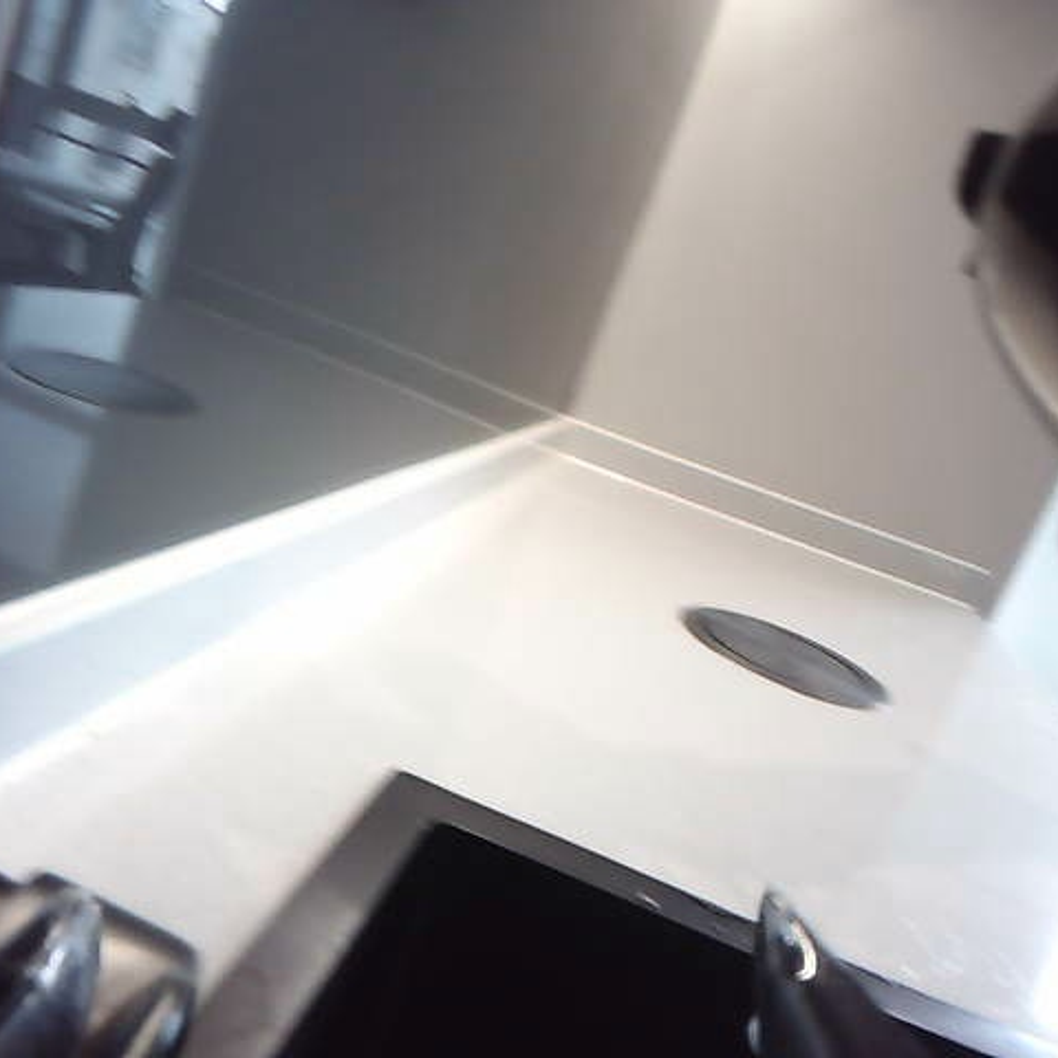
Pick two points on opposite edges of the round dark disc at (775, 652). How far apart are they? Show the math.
Physical span ≈ 15.8 cm
Edge pixels: (687, 608), (878, 704)
Apparent span = √((878 - 687)² + (704 - 608)²) = 214 px
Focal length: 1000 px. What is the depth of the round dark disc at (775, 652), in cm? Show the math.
Distance = focal length × physical span / apparent span = 1000 × 15.8 / 214 = 73.8 cm
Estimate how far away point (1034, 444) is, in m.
1.183
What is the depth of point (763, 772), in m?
0.548
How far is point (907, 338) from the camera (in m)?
1.187
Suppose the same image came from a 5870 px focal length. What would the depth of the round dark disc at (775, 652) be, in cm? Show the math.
Distance = focal length × physical span / apparent span = 5870 × 15.8 / 214 = 433.4 cm
